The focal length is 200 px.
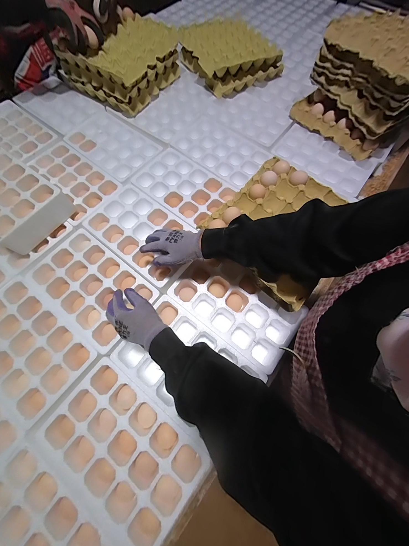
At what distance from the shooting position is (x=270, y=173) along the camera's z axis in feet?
1.661

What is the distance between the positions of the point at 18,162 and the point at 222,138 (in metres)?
0.601

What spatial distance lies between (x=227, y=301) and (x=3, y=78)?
1.484m

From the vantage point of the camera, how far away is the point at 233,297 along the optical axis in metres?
0.513

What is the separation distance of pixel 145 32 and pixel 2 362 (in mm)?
1076

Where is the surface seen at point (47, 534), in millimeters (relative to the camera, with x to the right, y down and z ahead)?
(-269, 448, 350)

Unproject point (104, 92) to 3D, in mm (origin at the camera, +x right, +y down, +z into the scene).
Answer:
(-347, -625, 707)

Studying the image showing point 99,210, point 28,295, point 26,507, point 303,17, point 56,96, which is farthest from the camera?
point 303,17

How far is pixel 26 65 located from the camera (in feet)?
2.574

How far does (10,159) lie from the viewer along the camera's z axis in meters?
0.558

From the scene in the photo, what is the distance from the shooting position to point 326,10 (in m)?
1.131

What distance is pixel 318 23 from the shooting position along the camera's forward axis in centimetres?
105.4

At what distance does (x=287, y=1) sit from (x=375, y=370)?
6.264ft

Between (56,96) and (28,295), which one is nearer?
(28,295)

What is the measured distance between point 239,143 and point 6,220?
2.281 feet

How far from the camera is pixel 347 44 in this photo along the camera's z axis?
547 millimetres

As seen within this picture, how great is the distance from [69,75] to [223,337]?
3.472 feet

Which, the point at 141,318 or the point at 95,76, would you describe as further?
the point at 95,76

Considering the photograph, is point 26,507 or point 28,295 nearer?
point 26,507

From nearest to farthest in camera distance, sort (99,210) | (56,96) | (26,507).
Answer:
(26,507)
(99,210)
(56,96)

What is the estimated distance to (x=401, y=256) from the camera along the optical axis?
22.0 centimetres

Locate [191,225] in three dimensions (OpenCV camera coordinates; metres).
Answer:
(-0.035, -0.130, 0.561)

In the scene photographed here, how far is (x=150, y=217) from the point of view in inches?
22.69
